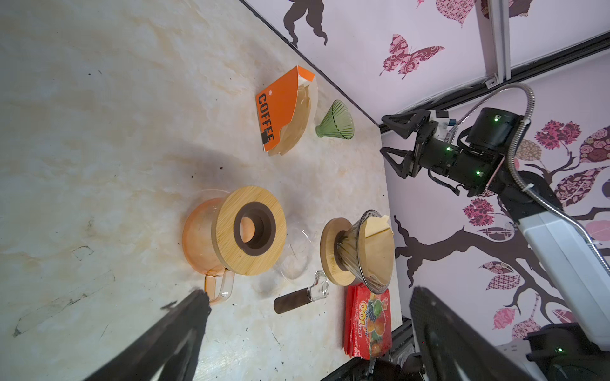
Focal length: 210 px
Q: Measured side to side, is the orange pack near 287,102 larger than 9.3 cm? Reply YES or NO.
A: YES
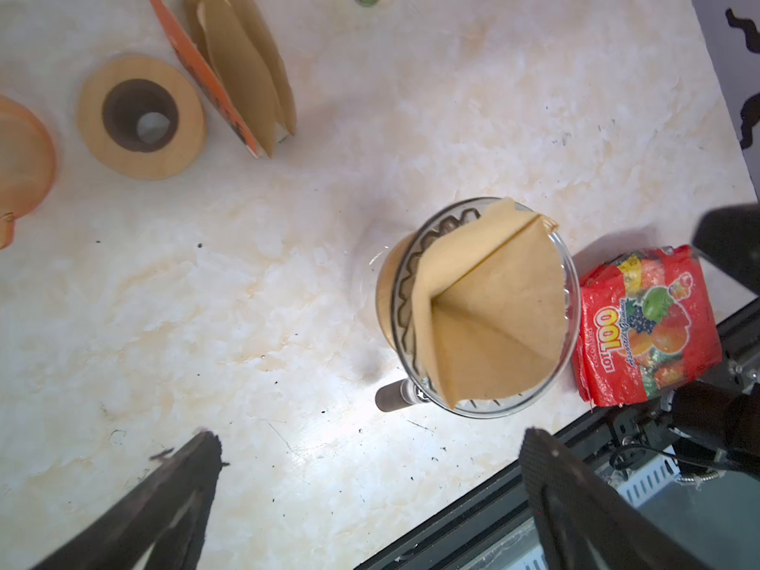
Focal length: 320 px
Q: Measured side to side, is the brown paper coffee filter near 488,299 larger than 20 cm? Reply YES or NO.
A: NO
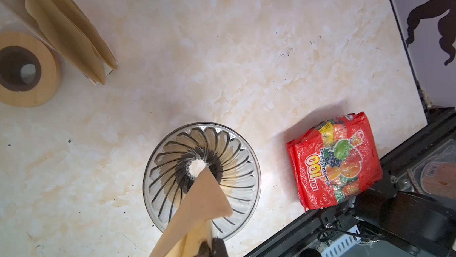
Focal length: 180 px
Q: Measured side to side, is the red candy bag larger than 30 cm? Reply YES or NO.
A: NO
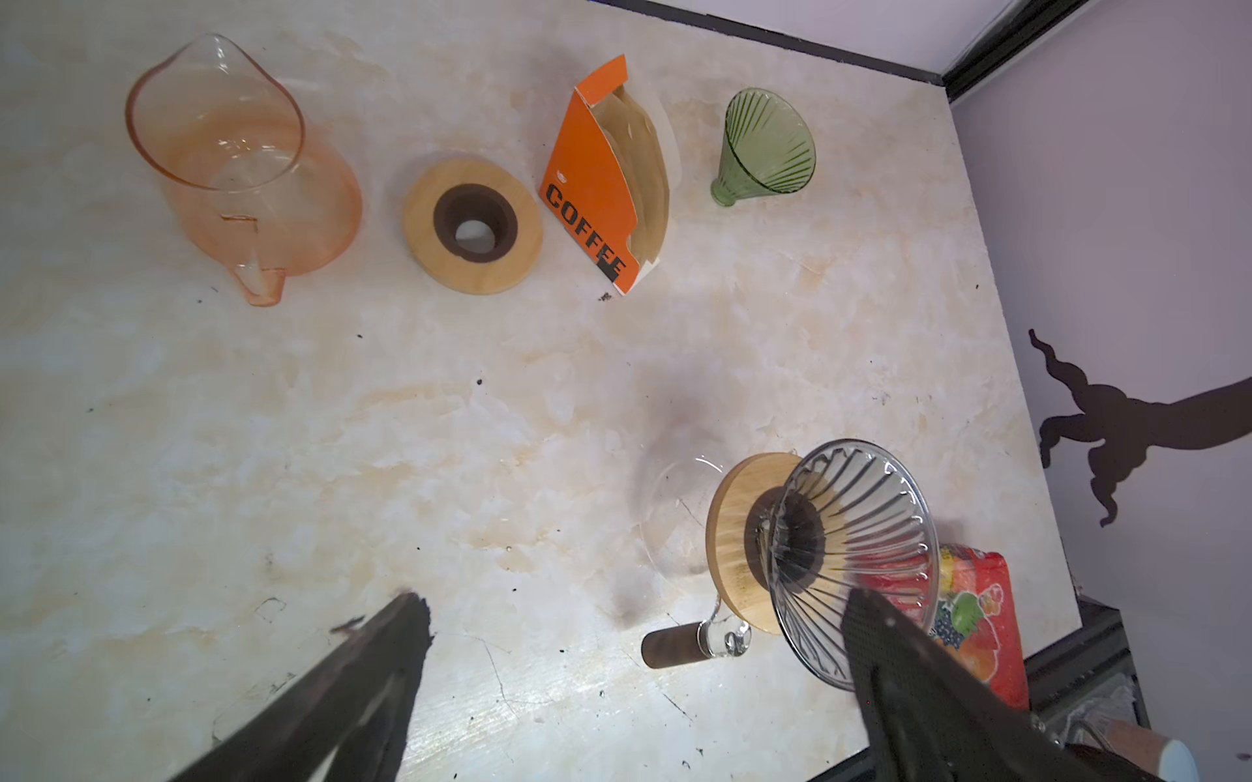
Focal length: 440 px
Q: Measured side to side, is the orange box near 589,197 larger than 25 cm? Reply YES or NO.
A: NO
